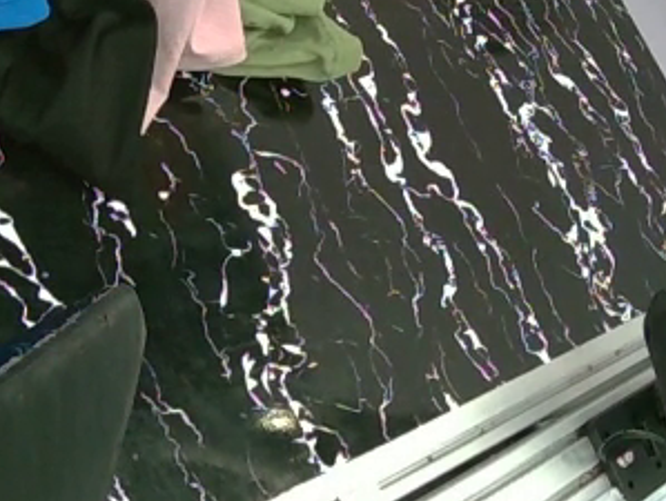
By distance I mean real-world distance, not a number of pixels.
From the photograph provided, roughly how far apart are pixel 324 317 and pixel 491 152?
24.2 centimetres

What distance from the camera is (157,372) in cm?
50.6

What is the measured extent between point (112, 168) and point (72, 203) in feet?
0.101

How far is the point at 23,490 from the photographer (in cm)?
10.8

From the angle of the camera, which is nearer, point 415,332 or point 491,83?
point 415,332

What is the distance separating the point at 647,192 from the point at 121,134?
52.9 cm

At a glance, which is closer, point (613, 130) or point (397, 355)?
point (397, 355)

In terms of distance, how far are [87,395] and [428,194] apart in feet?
1.833

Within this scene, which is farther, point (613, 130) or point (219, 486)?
point (613, 130)

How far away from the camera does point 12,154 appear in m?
0.514

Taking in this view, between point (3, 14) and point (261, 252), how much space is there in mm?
208

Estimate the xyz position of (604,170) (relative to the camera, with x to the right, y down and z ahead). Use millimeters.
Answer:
(259, -76, 803)

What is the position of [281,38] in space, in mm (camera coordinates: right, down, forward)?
(-35, -147, 600)

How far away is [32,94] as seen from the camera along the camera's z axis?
1.620ft

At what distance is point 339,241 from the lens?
1.995ft

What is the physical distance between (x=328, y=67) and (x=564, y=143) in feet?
0.910

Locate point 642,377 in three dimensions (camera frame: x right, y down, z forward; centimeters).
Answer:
(25.9, 10.6, 71.1)

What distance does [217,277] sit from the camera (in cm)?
54.9

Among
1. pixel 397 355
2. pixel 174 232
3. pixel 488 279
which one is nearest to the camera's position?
pixel 174 232

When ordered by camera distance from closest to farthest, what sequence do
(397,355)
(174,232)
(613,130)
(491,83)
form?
(174,232)
(397,355)
(491,83)
(613,130)

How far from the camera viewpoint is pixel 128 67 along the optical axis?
0.505 metres

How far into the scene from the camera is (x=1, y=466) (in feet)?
0.334

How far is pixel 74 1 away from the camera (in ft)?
1.641
